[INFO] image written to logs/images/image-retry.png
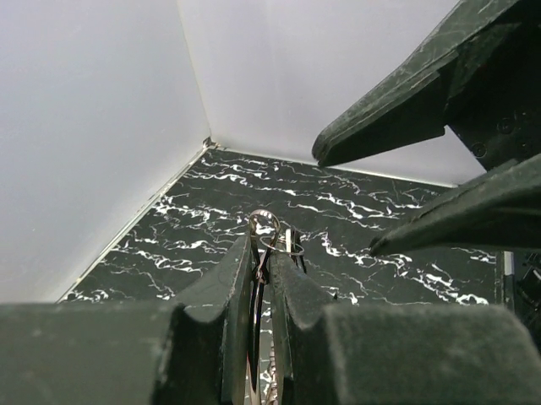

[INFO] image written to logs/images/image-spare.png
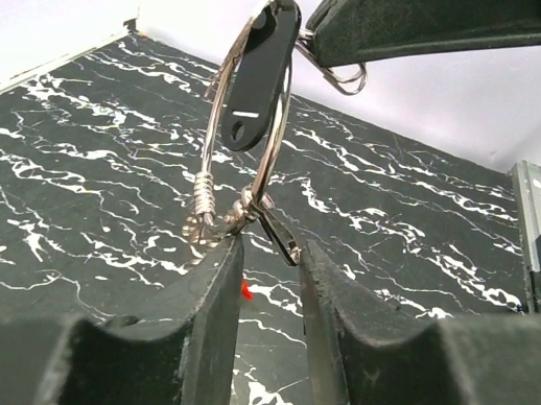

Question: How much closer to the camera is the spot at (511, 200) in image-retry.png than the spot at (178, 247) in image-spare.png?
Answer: 32.3 centimeters

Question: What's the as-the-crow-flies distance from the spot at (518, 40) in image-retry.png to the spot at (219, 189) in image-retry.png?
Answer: around 71.7 centimeters

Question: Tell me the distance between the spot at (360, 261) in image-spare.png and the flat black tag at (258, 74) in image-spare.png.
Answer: around 35.8 centimeters

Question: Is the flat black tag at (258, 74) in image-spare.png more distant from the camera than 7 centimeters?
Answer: yep

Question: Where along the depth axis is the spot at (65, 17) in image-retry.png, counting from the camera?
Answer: around 56.7 centimeters

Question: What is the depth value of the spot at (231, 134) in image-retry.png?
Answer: around 95.2 centimeters

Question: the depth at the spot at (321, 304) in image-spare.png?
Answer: around 9.3 centimeters

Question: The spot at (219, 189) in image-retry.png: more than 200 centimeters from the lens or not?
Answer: nope

